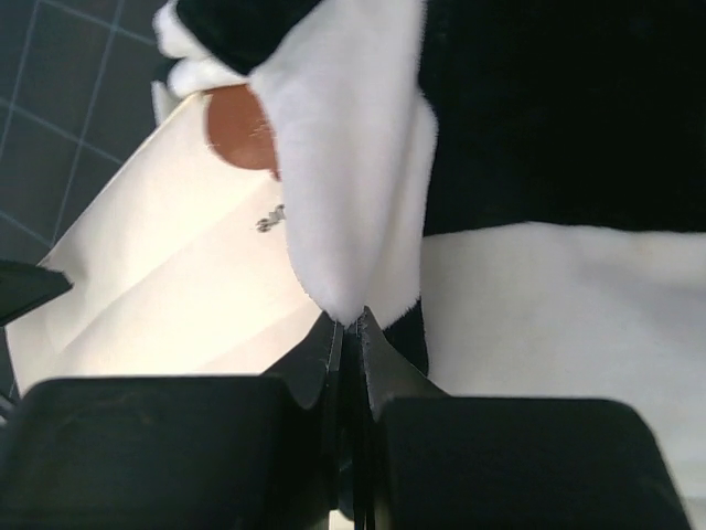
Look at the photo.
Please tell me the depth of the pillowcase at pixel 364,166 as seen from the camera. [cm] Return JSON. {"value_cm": 15.1}
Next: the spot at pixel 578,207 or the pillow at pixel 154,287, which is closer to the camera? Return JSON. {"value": "spot at pixel 578,207"}
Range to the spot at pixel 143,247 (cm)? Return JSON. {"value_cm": 26.5}
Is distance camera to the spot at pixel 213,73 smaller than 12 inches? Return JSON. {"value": true}
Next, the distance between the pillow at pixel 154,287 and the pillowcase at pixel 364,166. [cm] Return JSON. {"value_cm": 17.5}
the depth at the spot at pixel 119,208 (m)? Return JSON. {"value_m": 0.273}
